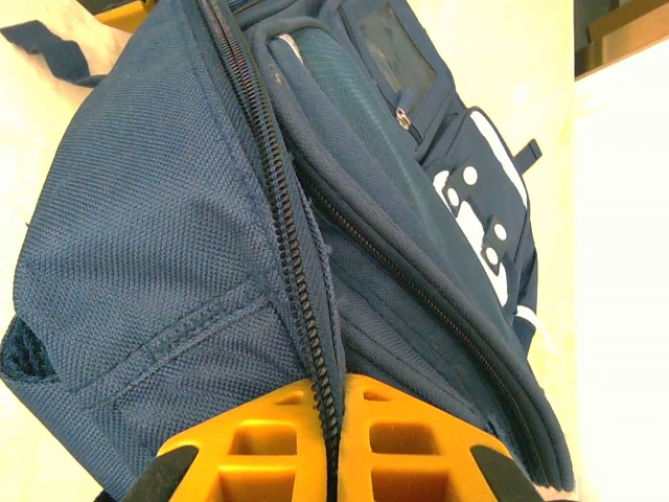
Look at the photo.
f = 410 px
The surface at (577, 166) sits fifty-seven centimetres from the camera.
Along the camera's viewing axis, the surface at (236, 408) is eight centimetres out.
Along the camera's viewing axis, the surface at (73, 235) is nine centimetres out.
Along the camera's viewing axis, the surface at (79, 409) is nine centimetres out.
